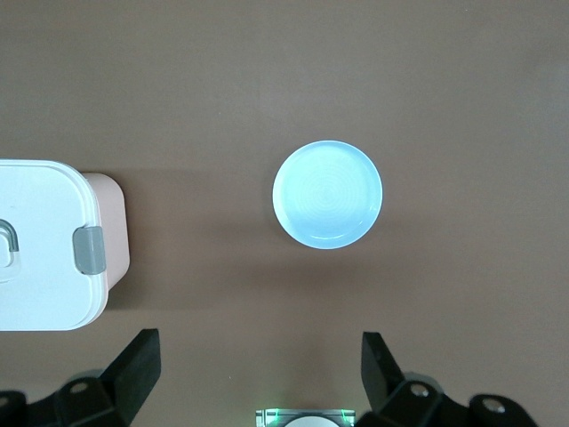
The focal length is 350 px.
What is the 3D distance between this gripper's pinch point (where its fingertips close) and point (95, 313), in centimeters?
41.7

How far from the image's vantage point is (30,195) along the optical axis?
0.445 meters

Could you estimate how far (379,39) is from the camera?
552 mm

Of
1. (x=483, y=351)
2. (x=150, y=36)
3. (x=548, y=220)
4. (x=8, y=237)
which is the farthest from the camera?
(x=483, y=351)

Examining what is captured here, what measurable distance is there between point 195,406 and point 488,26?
0.860 metres

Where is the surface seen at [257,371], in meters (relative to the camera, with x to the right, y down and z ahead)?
(-0.057, 0.303, 0.663)

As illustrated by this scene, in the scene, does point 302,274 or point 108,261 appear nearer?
point 108,261

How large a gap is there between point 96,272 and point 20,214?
4.89 inches

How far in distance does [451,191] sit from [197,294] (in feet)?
1.603

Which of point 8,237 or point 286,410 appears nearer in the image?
point 8,237

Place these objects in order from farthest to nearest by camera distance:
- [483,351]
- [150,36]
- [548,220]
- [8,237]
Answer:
[483,351] > [548,220] > [150,36] > [8,237]

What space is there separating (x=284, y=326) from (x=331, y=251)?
6.59 inches

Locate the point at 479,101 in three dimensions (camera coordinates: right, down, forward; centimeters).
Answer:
(32.1, -18.8, 56.7)

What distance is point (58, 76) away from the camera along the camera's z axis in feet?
1.862

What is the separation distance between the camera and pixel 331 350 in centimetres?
65.3

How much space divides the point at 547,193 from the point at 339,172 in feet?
1.203

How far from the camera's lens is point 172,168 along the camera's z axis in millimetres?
593

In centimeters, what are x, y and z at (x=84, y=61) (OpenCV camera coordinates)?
(-33.3, -25.3, 56.3)

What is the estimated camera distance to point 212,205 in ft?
1.981

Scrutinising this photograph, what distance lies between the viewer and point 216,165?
1.939 ft

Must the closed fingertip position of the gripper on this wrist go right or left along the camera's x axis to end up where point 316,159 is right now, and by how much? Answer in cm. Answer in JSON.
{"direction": "right", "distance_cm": 6.0}

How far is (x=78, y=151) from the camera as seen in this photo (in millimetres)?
589

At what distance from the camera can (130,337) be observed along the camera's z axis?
2.140ft

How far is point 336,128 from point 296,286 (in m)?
0.289

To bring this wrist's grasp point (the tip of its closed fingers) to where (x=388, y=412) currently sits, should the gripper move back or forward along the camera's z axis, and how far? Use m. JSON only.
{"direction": "back", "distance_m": 0.069}

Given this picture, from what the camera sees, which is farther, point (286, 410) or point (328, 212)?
point (286, 410)

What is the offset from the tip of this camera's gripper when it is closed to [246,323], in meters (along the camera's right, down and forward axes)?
(-0.064, 0.144, 0.481)
